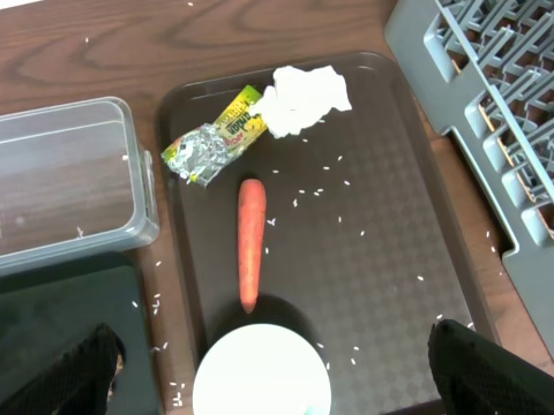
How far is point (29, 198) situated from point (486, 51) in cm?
52.9

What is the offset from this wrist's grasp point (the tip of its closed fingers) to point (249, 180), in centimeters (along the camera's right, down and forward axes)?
(-2.7, -6.2, 30.0)

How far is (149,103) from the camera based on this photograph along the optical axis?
0.45 metres

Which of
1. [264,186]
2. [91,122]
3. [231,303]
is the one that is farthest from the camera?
[264,186]

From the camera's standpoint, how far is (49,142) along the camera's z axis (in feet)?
1.21

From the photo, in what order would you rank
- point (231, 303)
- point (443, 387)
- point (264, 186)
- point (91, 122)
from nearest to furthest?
point (443, 387), point (91, 122), point (231, 303), point (264, 186)

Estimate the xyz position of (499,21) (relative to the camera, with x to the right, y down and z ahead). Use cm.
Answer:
(28.7, -24.1, 48.2)

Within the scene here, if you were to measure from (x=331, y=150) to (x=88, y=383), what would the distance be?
383 mm

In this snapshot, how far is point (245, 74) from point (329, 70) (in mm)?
102

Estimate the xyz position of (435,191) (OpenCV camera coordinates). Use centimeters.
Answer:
(18.0, -1.8, 42.6)

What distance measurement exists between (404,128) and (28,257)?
408mm

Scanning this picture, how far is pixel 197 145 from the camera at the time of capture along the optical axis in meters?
0.39

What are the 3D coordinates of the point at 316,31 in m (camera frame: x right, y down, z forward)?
(0.051, -0.227, 0.482)

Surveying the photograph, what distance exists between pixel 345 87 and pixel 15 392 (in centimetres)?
45.1

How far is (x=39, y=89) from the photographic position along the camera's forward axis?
44.9 cm

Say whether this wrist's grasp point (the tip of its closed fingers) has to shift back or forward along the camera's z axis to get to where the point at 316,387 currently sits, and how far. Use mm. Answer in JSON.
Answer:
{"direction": "forward", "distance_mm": 240}

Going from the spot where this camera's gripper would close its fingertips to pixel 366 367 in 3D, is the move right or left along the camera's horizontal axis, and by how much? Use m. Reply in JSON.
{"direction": "right", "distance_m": 0.091}

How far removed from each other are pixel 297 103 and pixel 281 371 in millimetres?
287

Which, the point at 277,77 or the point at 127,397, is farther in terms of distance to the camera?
the point at 277,77

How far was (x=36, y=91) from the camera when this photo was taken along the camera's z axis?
17.63 inches

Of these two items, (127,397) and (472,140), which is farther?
(472,140)

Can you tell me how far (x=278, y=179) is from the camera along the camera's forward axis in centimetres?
42.4

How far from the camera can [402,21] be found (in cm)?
44.0

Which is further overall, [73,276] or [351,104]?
[351,104]

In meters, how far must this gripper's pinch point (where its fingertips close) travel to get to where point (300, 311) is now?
0.30

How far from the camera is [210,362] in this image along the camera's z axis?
1.080 ft

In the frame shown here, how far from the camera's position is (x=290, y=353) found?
0.34 m
